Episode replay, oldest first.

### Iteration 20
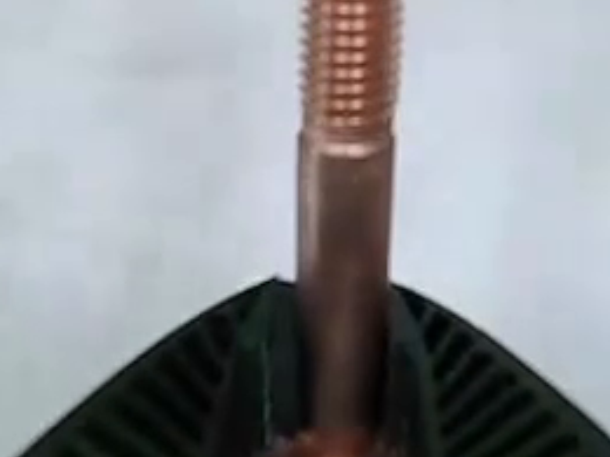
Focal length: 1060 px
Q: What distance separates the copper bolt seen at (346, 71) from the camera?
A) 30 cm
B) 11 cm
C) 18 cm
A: B
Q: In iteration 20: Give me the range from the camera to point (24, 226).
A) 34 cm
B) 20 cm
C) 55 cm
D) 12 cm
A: B

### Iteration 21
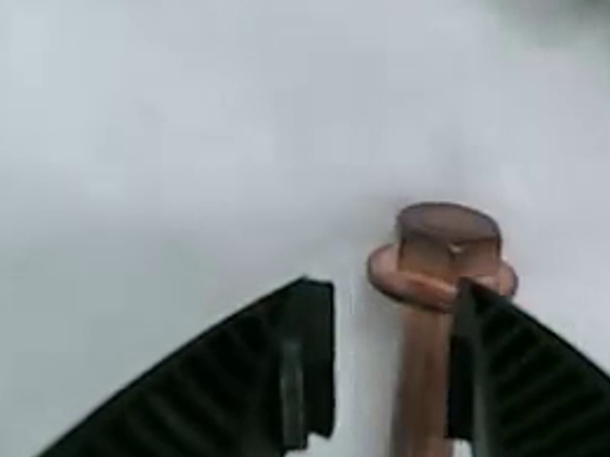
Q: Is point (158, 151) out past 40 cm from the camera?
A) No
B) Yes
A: A

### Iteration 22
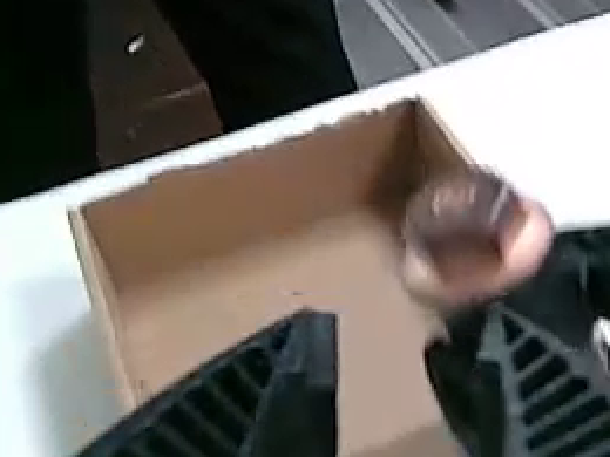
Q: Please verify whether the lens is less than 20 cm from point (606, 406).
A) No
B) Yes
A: B
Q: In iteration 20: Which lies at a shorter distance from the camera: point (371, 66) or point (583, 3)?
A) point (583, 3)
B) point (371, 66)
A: B
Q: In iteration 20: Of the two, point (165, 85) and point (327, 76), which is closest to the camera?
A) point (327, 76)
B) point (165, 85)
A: A
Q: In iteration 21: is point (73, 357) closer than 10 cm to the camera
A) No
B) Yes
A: A
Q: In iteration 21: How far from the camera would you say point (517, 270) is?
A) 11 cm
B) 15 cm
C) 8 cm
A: B
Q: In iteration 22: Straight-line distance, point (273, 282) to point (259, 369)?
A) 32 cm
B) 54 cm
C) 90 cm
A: A
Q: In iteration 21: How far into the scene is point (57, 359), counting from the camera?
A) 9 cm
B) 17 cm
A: B
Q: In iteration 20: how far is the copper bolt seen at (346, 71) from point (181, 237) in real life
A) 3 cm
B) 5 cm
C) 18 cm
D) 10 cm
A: D
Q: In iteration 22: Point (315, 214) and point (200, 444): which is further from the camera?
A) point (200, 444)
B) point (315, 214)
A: B
